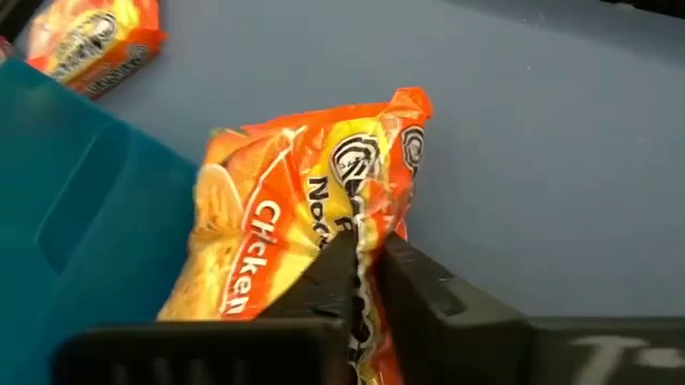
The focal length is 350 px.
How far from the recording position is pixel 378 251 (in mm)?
97

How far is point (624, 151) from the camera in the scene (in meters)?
0.117

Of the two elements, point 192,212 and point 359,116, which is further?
point 192,212

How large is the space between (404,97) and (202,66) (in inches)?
7.04

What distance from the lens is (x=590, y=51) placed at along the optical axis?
0.132 meters

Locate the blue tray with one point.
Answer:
[74, 203]

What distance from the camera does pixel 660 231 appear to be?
10.6 centimetres

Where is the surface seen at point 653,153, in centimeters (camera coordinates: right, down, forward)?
(10.3, -1.2, 11.3)

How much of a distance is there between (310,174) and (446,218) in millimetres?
57

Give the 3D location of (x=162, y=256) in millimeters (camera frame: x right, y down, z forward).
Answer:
(-75, 28, 146)

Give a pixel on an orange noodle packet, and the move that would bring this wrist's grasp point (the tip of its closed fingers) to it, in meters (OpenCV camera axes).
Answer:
[289, 231], offset (-0.028, -0.005, 0.007)

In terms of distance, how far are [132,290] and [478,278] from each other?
0.134 m

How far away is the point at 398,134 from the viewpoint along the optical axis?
0.357 feet

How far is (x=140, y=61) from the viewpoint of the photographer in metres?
0.267

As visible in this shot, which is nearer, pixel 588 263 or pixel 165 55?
pixel 588 263

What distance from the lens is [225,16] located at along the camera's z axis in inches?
9.80

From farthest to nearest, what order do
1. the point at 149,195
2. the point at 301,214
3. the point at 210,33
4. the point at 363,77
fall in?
the point at 210,33 > the point at 363,77 > the point at 149,195 > the point at 301,214

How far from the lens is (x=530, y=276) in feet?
0.387

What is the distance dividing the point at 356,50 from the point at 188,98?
4.89 inches
